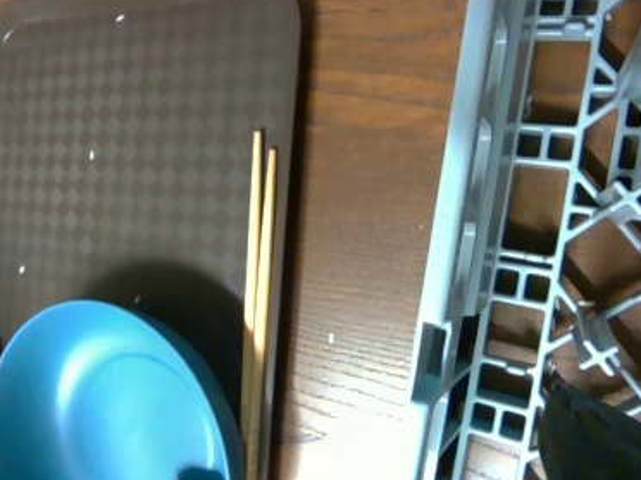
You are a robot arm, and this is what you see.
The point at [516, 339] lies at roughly 28.6 centimeters from the camera.
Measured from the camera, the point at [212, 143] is 35.6 centimeters away.
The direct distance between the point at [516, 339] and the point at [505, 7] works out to 15.6 centimeters.
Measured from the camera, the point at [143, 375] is 37.3 centimeters away.
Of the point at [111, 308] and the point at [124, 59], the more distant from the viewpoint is the point at [124, 59].
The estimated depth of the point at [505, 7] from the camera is 22.2 centimeters.
